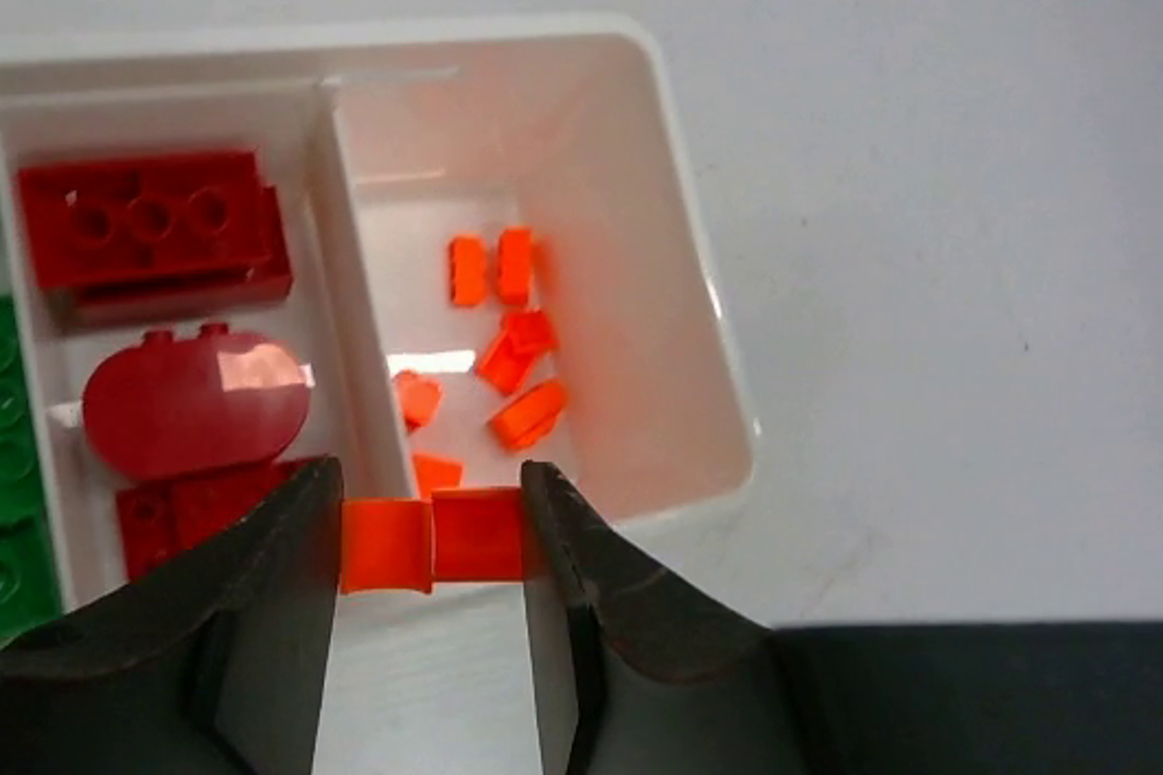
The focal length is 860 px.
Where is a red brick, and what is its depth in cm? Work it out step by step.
Location: (156, 226)
Edges: (148, 156), (159, 307)
Size in pixels = sqrt((159 - 148)**2 + (307 - 156)**2) = 151 px
Physical size ~ 4.3 cm
Depth = focal length * physical size / size in pixels = 860 * 4.3 / 151 = 24.5 cm
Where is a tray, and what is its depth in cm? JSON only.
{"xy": [704, 364], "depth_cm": 23.8}
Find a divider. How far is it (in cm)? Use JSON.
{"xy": [347, 287], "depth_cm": 25.8}
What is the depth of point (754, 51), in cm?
37.0
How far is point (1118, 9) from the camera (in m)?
0.445
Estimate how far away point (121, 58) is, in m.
0.198
